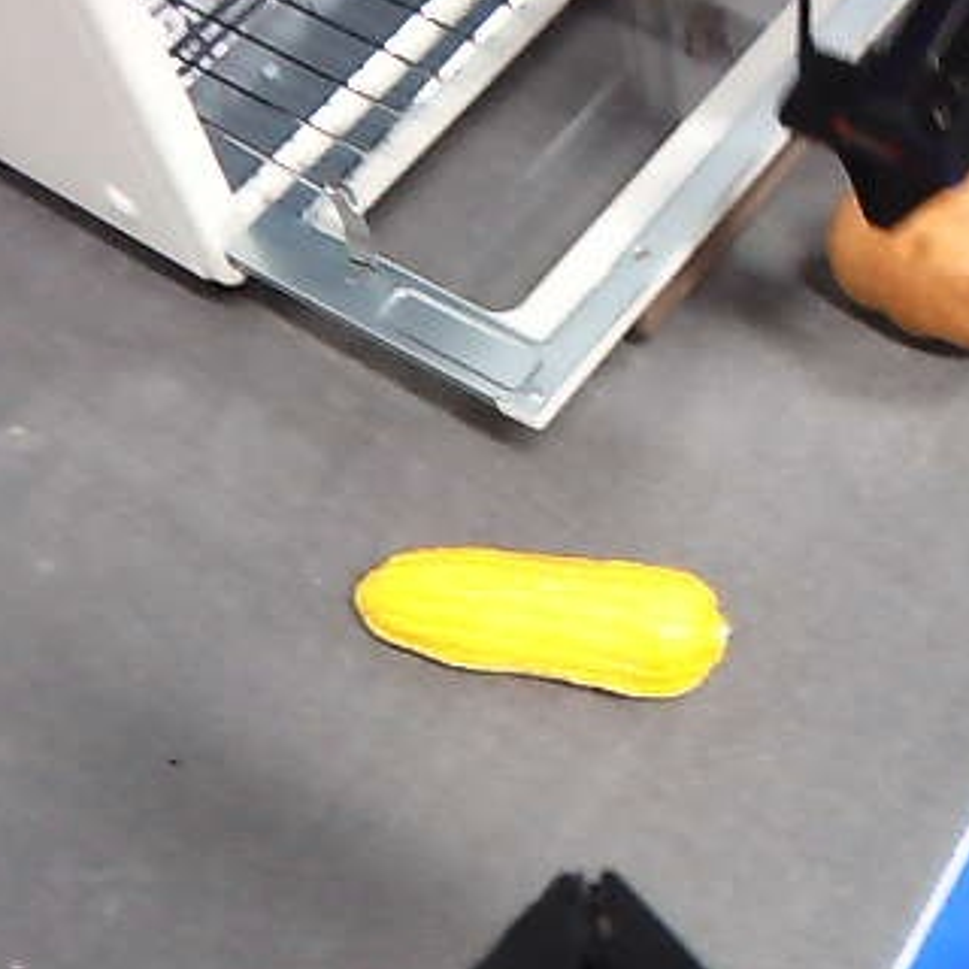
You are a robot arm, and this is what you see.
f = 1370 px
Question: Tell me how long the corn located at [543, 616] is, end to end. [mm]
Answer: About 137 mm

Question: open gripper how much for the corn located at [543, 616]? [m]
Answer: About 0.042 m

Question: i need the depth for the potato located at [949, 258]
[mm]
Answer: About 512 mm

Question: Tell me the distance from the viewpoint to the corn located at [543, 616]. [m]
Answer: About 0.470 m

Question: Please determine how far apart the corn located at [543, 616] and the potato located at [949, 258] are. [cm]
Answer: About 20.5 cm

